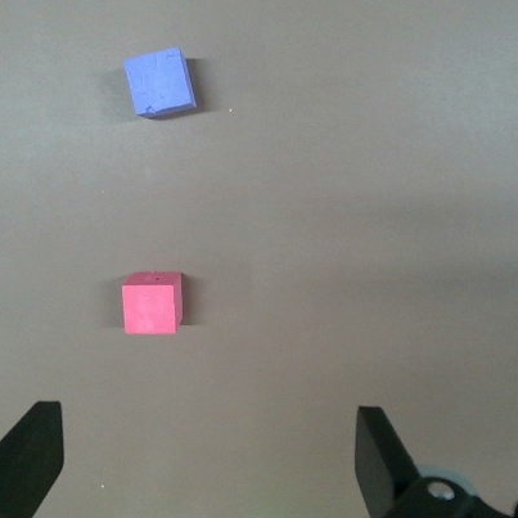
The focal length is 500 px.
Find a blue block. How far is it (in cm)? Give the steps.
Location: (158, 73)
Edges: (152, 53), (167, 113)
Size in the image = sqrt((167 - 152)^2 + (113 - 53)^2) = 62 px
Real size: about 6.3 cm
Distance = focal length * real size / size in the image = 500 * 6.3 / 62 = 50.8 cm
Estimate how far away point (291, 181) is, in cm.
60.2
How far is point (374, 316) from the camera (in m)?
0.631
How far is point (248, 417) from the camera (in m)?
0.659
